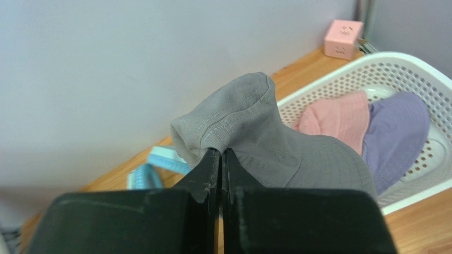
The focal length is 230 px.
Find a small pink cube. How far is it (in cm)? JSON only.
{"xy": [344, 38], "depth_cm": 48.6}
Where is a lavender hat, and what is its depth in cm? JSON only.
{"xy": [395, 132], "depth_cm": 38.6}
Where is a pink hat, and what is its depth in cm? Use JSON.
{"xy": [337, 119], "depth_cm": 41.7}
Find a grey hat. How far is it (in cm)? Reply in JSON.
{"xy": [265, 132], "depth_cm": 15.7}
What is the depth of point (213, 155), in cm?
12.6
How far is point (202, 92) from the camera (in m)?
0.54
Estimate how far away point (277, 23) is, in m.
0.46
